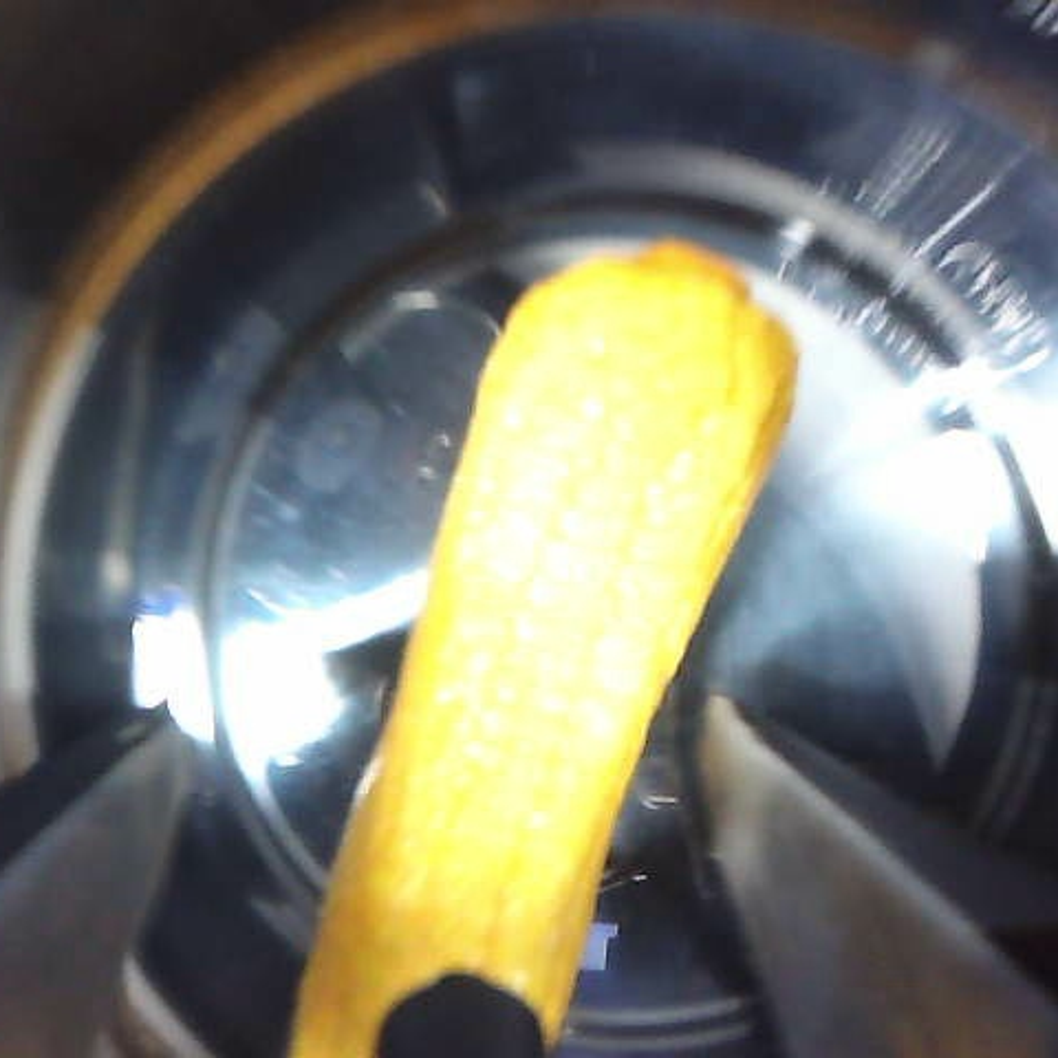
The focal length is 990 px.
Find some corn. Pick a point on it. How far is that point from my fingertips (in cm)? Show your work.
Where the fingertips would meet: at (444, 717), depth ≈ 13.4 cm
Corn: at (635, 386), depth ≈ 10.6 cm
Ahead = object depth − fingertip depth = 10.6 − 13.4 = -2.8 cm
Right of the fingertips ≈ 2.1 cm
Down from the fingertips ≈ -4.1 cm
Straight-line distance = √(ahead² + right² + down²) = √((-2.8)² + 2.1² + (-4.1)²) = 5.4 cm
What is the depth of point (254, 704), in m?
0.151
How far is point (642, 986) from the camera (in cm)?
14.2
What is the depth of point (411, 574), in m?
0.149
